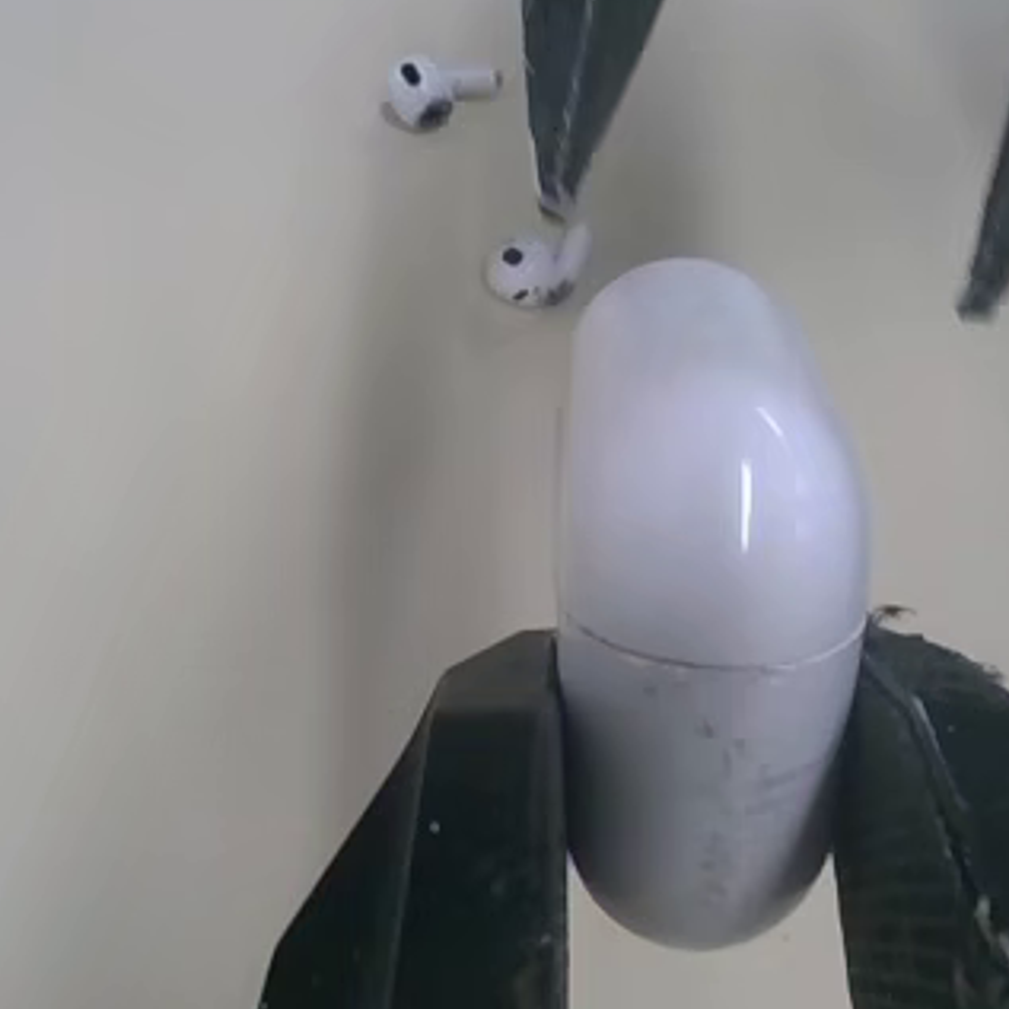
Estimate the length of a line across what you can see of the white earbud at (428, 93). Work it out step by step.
True span ~ 2.4 cm
Edges: (389, 93), (494, 93)
Span in the image = 494 - 389 = 105 px
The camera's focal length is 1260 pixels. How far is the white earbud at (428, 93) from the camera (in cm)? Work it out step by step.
Depth = focal length * true span / span in the image = 1260 * 2.4 / 105 = 28.8 cm
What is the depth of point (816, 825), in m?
0.082
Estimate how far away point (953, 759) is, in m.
0.071
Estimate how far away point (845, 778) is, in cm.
8.1
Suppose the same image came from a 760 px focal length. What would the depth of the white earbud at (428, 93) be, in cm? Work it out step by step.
Depth = focal length * true span / span in the image = 760 * 2.4 / 105 = 17.4 cm
